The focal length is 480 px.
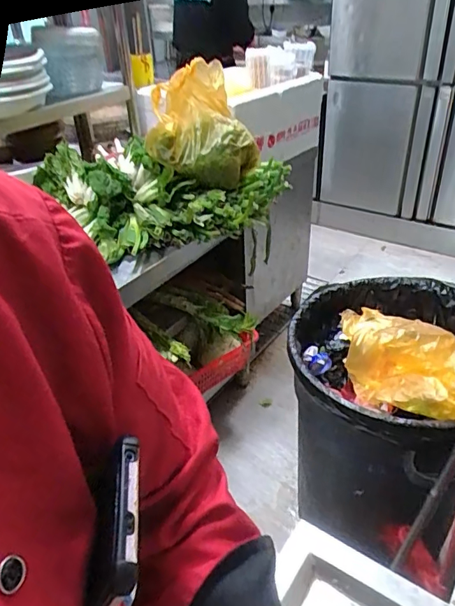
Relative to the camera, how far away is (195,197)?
49.27 inches

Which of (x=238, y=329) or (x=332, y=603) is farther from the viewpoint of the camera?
(x=238, y=329)

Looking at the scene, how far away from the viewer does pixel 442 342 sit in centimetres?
97.9

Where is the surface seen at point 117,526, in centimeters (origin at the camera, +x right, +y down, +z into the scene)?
(-5.2, 10.7, 23.0)

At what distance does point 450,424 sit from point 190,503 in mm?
643

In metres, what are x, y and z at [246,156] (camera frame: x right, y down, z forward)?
(0.053, -0.396, 1.305)

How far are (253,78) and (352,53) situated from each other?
1.01 meters

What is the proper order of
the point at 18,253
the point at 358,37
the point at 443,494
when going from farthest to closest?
the point at 358,37
the point at 443,494
the point at 18,253

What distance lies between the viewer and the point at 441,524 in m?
0.89

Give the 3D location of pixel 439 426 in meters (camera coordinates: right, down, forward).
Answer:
(0.380, 0.222, 0.864)

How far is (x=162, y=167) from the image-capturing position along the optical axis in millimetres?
1274

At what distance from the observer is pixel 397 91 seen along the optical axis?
2441 mm

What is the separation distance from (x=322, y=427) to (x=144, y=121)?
1.18 m

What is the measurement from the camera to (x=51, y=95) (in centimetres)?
147.1

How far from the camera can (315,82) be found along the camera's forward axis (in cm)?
172.1

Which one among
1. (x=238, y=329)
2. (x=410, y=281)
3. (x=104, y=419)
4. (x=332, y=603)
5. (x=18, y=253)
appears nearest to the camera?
(x=18, y=253)

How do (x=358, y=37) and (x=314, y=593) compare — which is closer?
(x=314, y=593)

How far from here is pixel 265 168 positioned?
1.37m

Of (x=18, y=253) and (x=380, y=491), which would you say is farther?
(x=380, y=491)

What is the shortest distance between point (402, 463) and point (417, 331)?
25.0 cm

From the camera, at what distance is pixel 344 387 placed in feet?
3.47

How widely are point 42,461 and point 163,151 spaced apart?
43.93 inches

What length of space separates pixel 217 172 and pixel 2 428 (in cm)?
114.4
